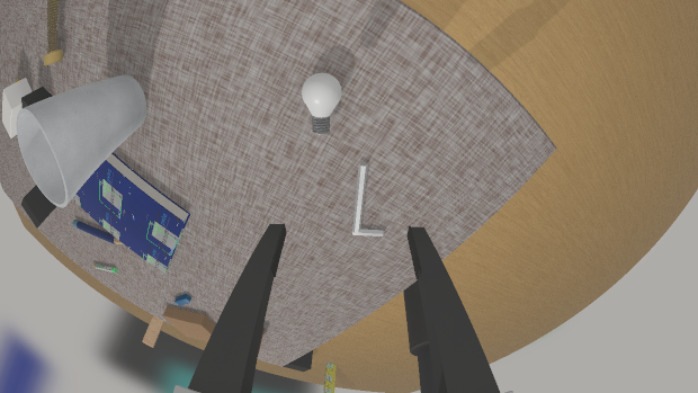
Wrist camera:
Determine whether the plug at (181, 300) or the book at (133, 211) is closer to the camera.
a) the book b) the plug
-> a
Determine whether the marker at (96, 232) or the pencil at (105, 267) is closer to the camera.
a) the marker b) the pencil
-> a
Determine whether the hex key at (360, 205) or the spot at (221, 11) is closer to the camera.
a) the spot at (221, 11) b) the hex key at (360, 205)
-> a
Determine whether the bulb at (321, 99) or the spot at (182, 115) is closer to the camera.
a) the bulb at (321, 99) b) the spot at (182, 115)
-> a
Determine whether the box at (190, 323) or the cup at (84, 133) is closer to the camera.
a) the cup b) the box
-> a
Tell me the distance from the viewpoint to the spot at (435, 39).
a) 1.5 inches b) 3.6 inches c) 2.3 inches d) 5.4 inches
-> d
